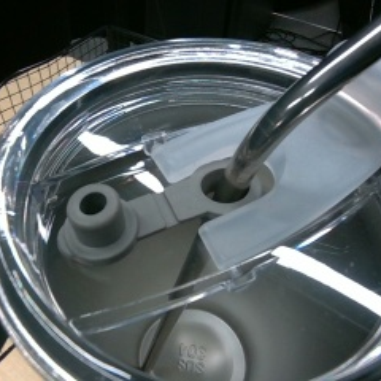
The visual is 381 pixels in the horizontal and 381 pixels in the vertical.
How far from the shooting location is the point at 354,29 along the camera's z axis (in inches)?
76.97

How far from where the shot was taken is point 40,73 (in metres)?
0.601

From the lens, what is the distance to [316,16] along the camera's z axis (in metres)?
2.156

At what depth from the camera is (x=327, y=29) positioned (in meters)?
2.146

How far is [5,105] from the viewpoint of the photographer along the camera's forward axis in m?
0.550

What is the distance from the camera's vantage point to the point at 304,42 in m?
2.167

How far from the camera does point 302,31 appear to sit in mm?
2228

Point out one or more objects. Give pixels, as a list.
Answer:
- metal straw [315, 87]
- clear lid [235, 197]

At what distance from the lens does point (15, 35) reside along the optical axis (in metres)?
1.242
